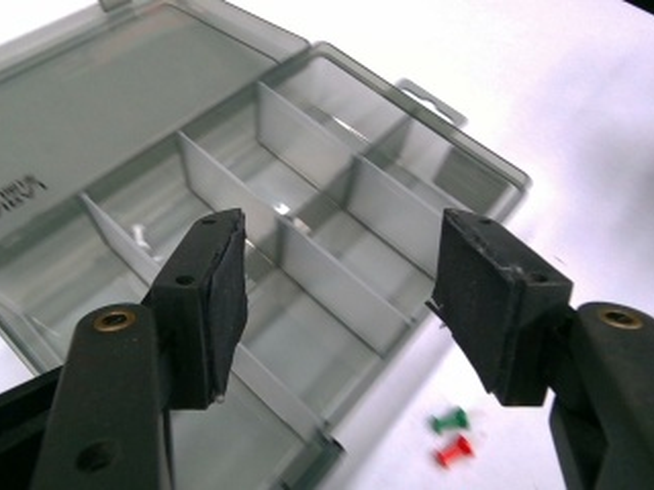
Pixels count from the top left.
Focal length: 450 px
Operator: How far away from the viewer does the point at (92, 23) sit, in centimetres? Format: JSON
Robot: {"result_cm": 27.1}
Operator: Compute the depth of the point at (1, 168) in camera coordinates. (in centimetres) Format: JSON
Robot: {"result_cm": 21.1}
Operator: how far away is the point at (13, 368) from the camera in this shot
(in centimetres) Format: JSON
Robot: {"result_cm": 17.3}
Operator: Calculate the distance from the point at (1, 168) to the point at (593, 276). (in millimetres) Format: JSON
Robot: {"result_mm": 305}
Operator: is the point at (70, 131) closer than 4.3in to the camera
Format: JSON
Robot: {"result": false}
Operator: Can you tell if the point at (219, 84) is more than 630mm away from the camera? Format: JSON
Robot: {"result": false}
